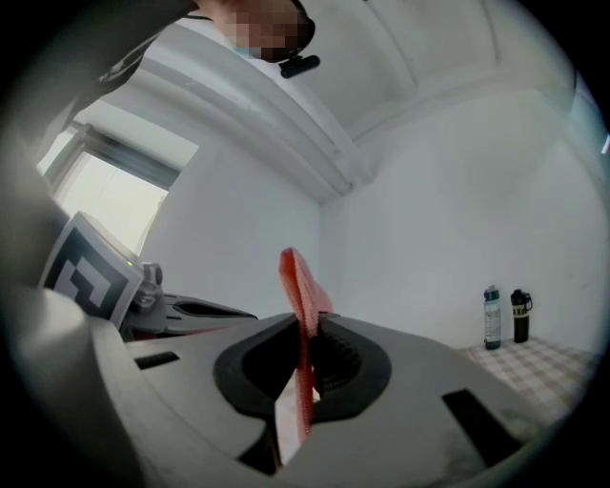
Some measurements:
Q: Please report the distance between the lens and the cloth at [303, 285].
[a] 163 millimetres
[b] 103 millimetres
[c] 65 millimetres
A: b
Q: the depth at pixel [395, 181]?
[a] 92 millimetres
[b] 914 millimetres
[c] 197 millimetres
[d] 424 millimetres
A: b
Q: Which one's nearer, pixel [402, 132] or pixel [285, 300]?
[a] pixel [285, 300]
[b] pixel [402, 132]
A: a
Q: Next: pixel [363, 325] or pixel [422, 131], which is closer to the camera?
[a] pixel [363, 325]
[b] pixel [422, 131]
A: a
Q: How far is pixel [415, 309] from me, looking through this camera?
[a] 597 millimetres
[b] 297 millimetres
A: a
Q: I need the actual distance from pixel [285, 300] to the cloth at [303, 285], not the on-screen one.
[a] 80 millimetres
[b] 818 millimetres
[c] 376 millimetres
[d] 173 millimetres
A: b
